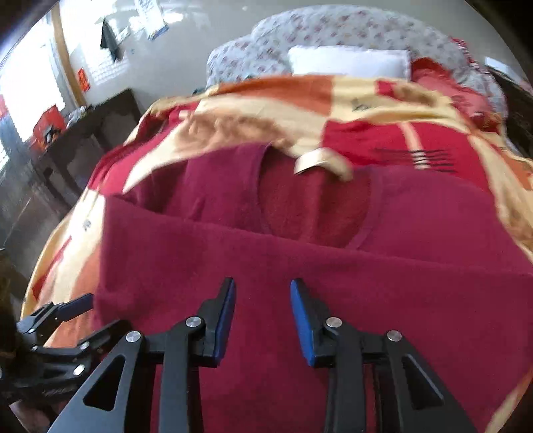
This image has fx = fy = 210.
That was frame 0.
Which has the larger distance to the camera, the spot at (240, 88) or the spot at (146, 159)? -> spot at (240, 88)
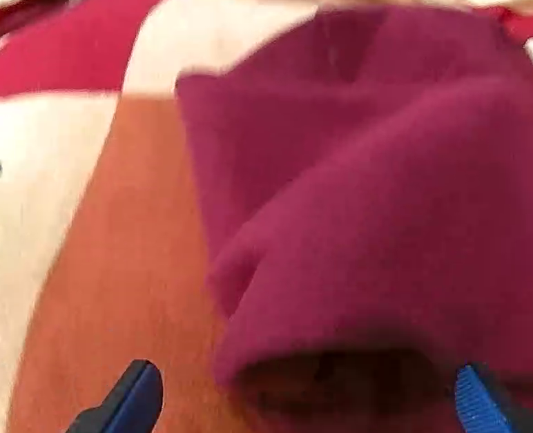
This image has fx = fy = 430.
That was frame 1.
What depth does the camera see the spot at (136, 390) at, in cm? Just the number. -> 9.6
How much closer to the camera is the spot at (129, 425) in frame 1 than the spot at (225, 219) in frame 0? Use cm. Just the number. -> 6.6
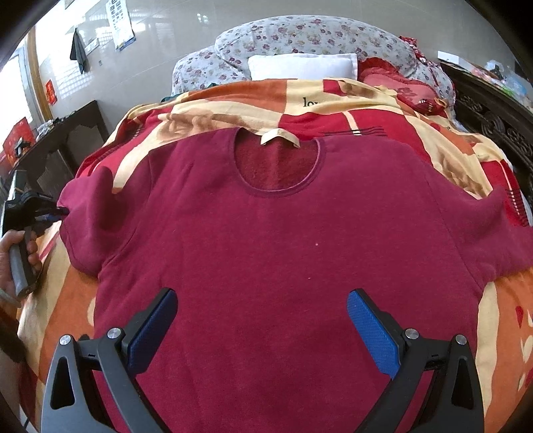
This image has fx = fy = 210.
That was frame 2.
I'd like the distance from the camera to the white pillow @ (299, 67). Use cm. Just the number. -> 53.1
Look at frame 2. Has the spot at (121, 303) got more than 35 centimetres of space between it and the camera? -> no
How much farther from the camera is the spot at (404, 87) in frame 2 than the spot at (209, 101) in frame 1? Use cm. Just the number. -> 31.3
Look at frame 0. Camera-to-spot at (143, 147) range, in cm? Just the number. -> 29.5
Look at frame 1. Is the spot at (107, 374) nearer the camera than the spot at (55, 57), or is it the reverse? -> spot at (107, 374)
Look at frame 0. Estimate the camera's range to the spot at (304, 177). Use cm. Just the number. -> 15.4
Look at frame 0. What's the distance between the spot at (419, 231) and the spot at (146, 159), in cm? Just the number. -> 32.5
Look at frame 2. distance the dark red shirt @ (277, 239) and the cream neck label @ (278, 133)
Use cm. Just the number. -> 12.8
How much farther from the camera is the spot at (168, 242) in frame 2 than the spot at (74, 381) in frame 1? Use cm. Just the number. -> 5.6
